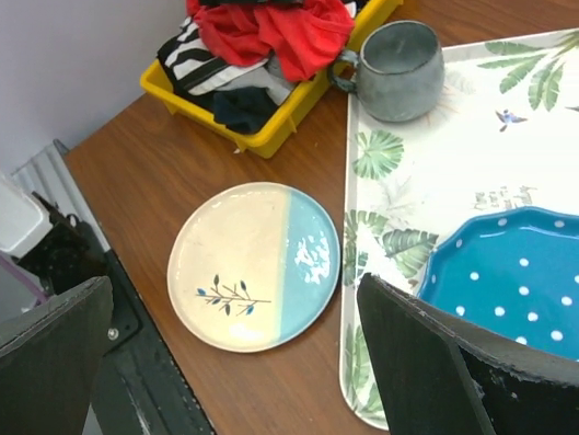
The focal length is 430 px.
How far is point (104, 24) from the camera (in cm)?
63.9
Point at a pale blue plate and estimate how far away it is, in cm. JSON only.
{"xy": [505, 273], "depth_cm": 40.4}
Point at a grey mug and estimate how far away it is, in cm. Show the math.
Location: (405, 61)
Edges: (368, 36), (421, 116)
Span in the image = √((421 - 368)² + (116 - 36)²) = 96 px
Actual span ≈ 10.9 cm
Depth = focal length × actual span / span in the image = 430 × 10.9 / 96 = 48.8 cm
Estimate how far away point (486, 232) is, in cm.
42.1
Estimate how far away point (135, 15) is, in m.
0.656
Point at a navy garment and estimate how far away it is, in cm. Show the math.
Location: (242, 109)
Edges: (213, 110), (274, 110)
Span in the image = 274 - 213 = 61 px
Actual span ≈ 7.3 cm
Depth = focal length × actual span / span in the image = 430 × 7.3 / 61 = 51.5 cm
